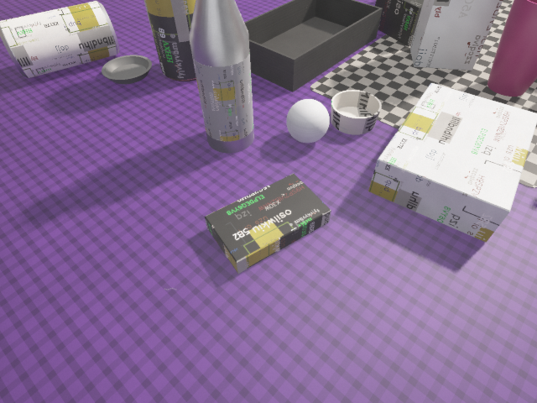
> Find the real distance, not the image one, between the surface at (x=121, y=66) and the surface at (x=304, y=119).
28.3 centimeters
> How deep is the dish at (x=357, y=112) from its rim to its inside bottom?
1.9 centimeters
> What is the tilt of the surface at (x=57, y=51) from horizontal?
89°
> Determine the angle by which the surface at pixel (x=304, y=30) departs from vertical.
90°
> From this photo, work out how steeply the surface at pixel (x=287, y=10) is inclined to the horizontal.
90°
